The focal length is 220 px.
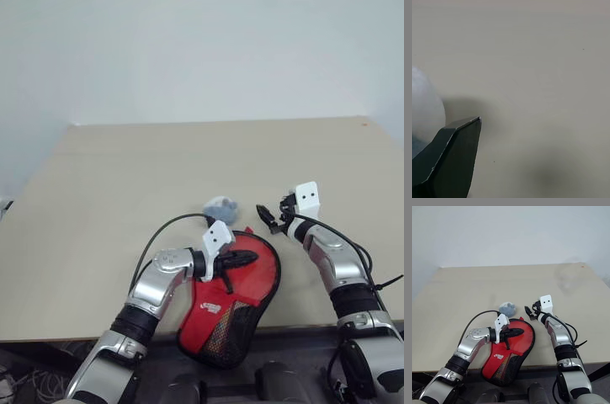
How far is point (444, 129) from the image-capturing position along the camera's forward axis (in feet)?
0.256

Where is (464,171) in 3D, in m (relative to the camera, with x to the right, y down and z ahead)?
(-0.017, 0.027, 0.080)

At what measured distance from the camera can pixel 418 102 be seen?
13.8 cm

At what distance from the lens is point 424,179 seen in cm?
5.9

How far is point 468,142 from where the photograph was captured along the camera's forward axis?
8.6 cm

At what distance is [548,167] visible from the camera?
0.453ft

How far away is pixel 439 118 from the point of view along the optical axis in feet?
0.513

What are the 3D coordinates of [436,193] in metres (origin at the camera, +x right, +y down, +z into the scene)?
(-0.020, 0.026, 0.060)

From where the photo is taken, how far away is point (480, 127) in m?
0.103

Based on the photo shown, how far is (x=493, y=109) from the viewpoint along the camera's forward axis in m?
0.203

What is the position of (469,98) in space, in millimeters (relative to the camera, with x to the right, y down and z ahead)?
(-41, 0, 221)

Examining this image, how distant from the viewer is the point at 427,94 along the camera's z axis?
14.8 centimetres
